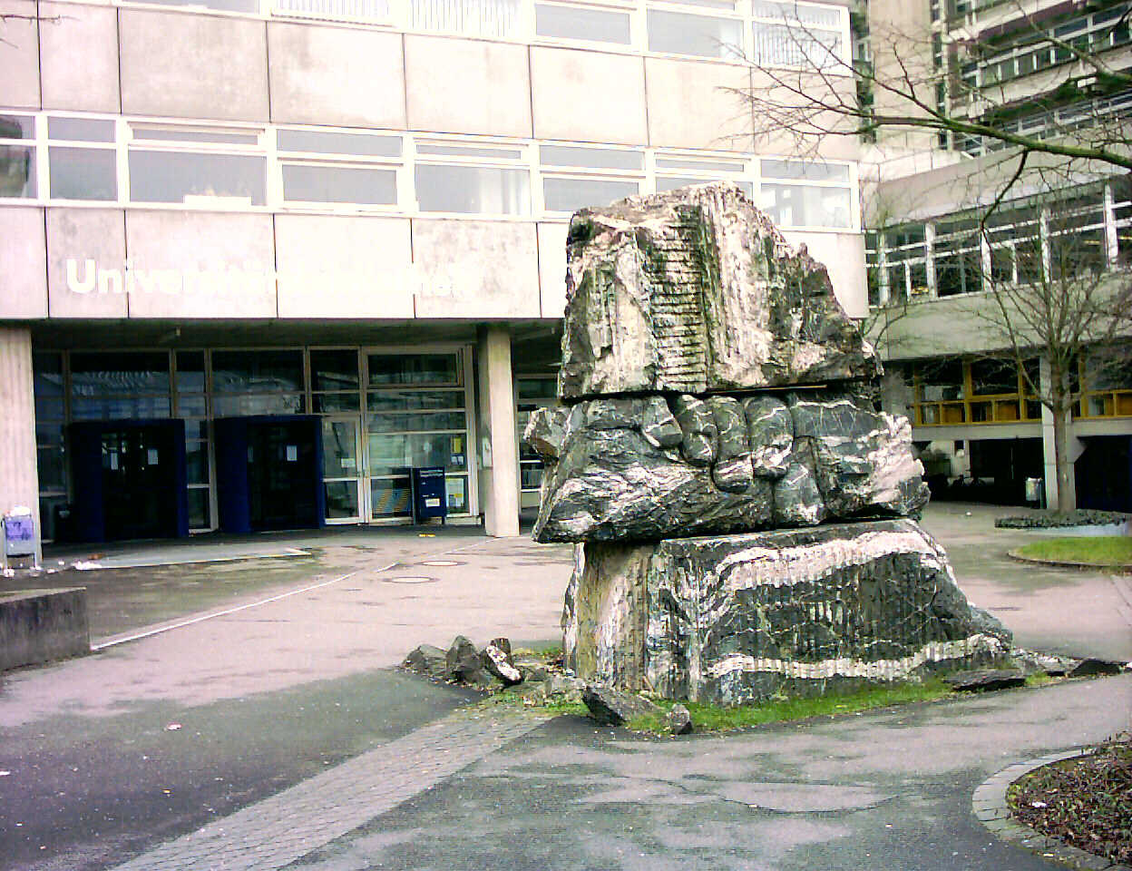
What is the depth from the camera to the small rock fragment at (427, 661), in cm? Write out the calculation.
Edge pixels: (402, 661), (447, 676)
Real size across the view ~ 39.1 cm
Apparent size = sqrt((447 - 402)**2 + (676 - 661)**2) = 47 px
Focal length ~ 1260 px
Depth = focal length * real size / apparent size = 1260 * 39.1 / 47 = 1048.2 cm
